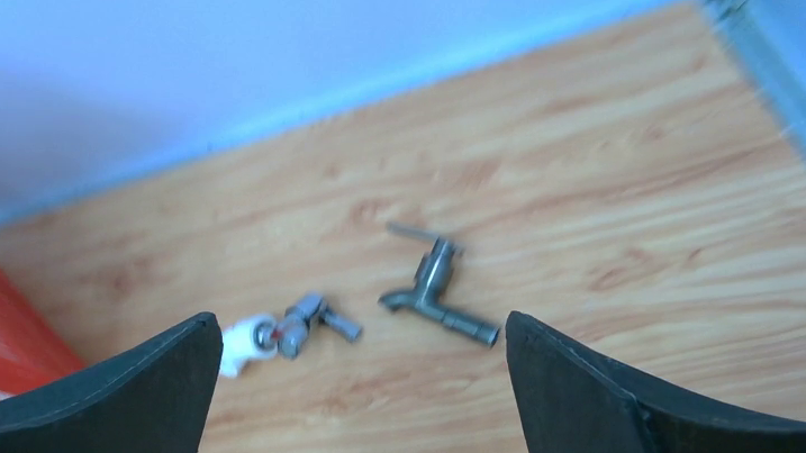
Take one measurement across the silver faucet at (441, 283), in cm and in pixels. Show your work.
Real size ≈ 7.0 cm
Opposite edges: (429, 318), (456, 243)
Size in pixels = sqrt((456 - 429)^2 + (318 - 243)^2) = 80 px
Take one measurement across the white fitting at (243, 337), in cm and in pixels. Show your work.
Real size ≈ 3.8 cm
Opposite edges: (236, 324), (255, 359)
Size in pixels = sqrt((255 - 236)^2 + (359 - 324)^2) = 40 px
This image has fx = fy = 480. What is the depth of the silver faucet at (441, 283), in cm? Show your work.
Depth = focal length * real size / size in pixels = 480 * 7.0 / 80 = 42.0 cm
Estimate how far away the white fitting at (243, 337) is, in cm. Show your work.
Depth = focal length * real size / size in pixels = 480 * 3.8 / 40 = 45.6 cm
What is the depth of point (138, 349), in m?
0.112
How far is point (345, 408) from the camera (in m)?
0.414
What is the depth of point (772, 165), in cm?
38.8
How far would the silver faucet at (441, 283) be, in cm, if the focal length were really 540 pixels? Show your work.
Depth = focal length * real size / size in pixels = 540 * 7.0 / 80 = 47.2 cm
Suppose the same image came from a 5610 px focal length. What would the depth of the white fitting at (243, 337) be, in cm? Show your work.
Depth = focal length * real size / size in pixels = 5610 * 3.8 / 40 = 533.0 cm
